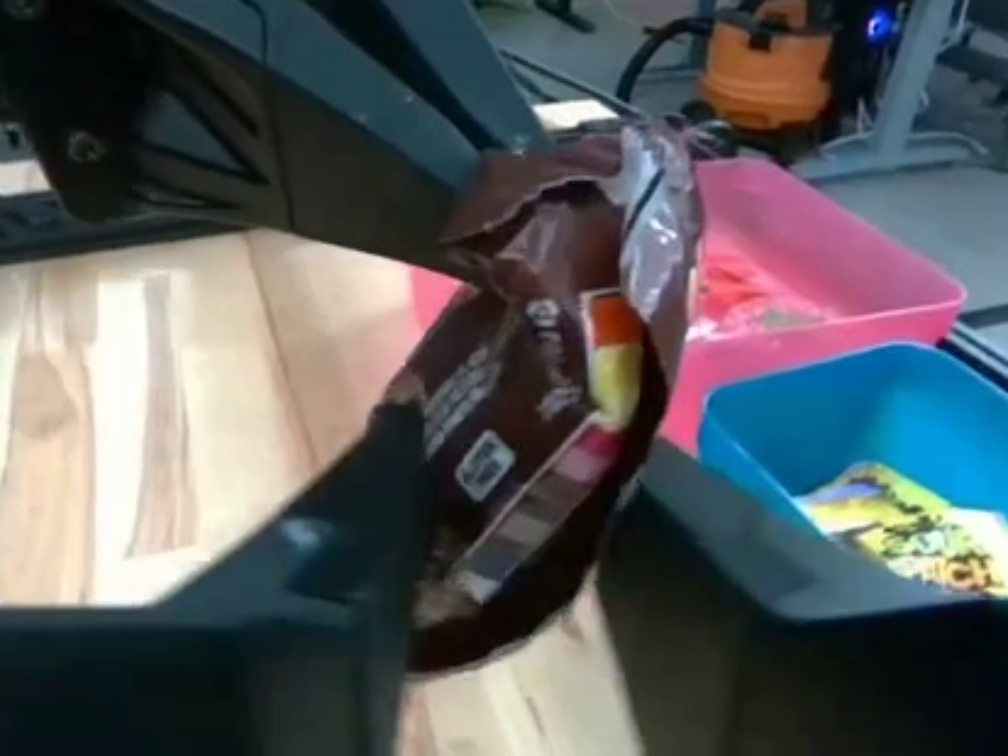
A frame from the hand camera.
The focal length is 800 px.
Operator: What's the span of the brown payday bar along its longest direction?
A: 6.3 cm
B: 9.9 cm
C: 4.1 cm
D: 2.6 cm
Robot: A
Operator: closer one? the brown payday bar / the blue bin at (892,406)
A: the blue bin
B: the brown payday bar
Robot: B
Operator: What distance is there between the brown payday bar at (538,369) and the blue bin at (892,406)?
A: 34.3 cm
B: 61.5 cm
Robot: A
